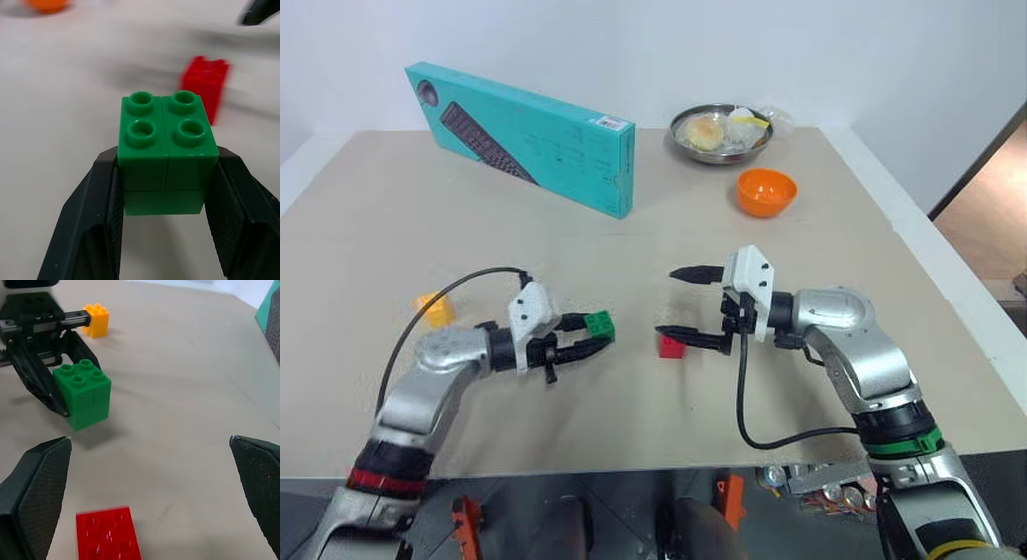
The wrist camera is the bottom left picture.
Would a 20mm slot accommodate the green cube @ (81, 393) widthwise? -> no
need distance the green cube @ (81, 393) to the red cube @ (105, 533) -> approx. 90mm
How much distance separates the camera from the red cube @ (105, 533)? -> approx. 122mm
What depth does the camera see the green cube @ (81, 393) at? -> approx. 159mm
